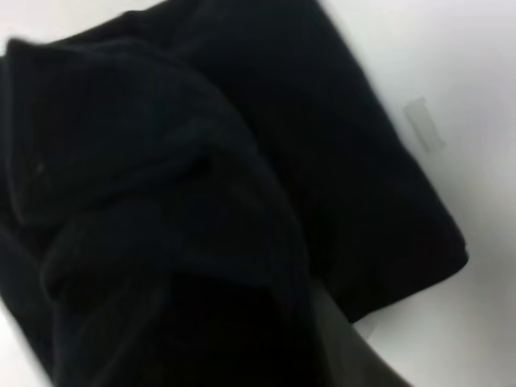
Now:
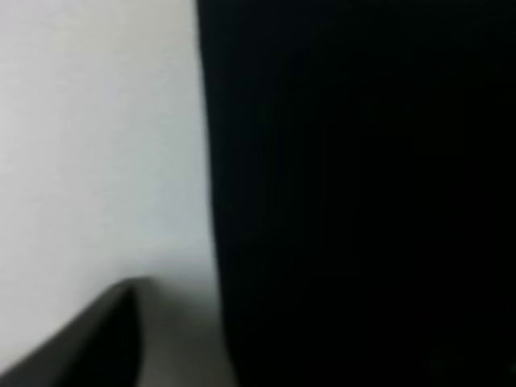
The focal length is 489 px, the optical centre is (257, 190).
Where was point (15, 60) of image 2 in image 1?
out of view
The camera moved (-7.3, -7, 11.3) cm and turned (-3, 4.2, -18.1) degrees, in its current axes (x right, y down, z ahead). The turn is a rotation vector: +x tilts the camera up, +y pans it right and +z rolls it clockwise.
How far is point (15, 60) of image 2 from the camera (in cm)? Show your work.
Match in image 1: out of view, so can't triangulate
Depth by eye: about 11.3 cm
